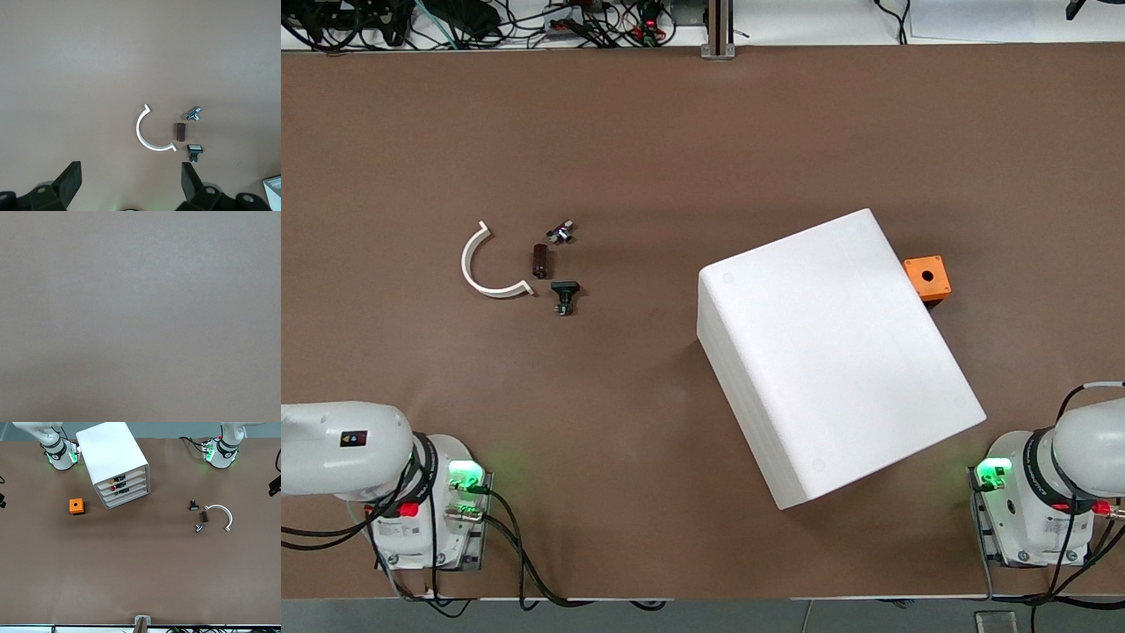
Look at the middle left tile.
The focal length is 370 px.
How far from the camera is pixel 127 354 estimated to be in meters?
0.60

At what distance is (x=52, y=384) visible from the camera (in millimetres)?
595

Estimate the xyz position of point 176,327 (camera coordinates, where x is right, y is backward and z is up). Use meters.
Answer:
(0.057, -0.607, -0.018)

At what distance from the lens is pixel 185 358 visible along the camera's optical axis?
610 mm

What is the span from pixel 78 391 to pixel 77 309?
0.14 m

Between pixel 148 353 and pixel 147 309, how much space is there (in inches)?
2.82

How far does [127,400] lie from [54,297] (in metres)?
0.21

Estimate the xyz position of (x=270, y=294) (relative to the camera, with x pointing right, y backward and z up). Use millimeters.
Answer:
(212, -617, 36)

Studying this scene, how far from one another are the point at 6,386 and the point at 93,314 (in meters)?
0.19

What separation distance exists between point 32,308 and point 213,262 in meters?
0.30

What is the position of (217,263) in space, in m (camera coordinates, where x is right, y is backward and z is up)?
(0.124, -0.607, 0.085)

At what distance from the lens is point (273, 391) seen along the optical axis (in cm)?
62.5

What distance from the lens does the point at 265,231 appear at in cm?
61.1

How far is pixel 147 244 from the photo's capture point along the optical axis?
1.957 feet

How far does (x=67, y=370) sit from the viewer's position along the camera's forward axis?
596 millimetres

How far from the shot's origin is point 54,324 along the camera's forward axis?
590 millimetres

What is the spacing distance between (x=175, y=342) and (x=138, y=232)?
0.616ft

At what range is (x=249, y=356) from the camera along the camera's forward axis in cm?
61.9
